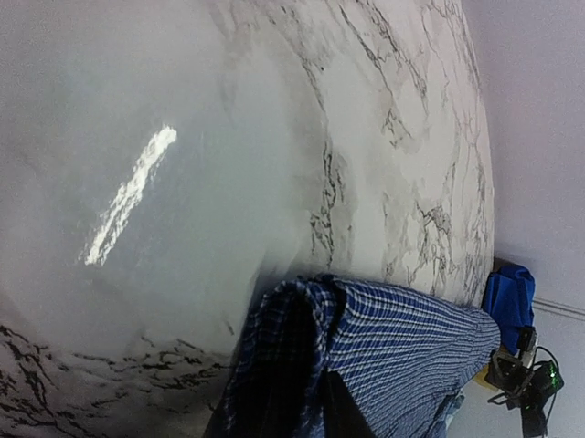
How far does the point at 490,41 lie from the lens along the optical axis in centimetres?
24.9

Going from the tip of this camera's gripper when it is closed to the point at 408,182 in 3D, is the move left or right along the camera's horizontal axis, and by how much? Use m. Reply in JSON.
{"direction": "right", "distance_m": 0.055}

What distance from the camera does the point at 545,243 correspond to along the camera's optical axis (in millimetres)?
521

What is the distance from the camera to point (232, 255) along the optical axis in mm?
78

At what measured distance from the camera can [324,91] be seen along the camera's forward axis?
0.092 m

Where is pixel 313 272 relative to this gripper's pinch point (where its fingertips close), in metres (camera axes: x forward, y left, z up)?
(0.012, -0.004, 0.037)

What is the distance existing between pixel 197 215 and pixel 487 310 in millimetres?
745

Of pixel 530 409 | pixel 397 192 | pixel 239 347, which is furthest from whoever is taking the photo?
pixel 530 409

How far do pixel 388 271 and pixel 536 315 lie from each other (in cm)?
103.3

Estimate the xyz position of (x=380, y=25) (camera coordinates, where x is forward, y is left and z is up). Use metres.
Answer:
(0.111, -0.036, 0.087)

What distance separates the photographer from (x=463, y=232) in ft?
0.928

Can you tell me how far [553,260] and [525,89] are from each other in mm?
507

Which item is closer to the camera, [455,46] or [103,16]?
[103,16]

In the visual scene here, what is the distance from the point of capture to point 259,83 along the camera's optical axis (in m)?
0.074

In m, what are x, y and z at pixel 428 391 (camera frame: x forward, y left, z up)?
(0.263, -0.132, -0.170)

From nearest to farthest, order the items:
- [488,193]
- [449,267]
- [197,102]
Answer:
[197,102], [449,267], [488,193]

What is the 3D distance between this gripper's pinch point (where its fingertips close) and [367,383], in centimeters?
6.7

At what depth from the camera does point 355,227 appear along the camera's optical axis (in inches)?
4.70

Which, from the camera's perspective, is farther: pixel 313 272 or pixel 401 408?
pixel 401 408

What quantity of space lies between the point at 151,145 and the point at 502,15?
0.345 meters

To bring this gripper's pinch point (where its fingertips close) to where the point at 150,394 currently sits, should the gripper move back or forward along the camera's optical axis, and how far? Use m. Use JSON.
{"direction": "back", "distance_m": 0.028}

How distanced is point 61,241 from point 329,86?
0.087 m

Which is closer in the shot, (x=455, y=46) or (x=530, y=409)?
(x=455, y=46)

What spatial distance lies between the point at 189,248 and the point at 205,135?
0.026 metres

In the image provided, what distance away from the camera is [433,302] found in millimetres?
183

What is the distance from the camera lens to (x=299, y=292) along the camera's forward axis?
0.286 feet

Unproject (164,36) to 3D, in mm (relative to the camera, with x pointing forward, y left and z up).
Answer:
(53, 28, 40)
